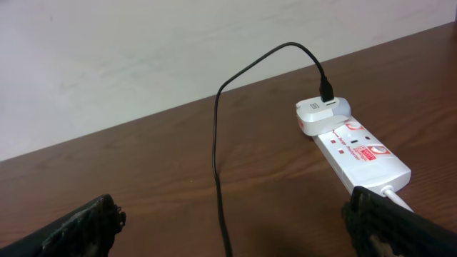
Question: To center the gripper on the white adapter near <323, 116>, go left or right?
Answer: right

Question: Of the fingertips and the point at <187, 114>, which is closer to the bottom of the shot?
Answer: the fingertips

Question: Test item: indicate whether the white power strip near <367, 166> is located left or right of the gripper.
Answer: right

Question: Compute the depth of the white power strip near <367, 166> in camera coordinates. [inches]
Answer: 10.1

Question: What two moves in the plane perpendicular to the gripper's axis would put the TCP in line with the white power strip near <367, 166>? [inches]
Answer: right by 6.1, down by 3.0

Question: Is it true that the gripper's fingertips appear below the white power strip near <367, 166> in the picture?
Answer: yes

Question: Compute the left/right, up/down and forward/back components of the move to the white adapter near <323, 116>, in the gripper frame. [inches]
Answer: right by 5.1, down by 1.8, forward by 8.6

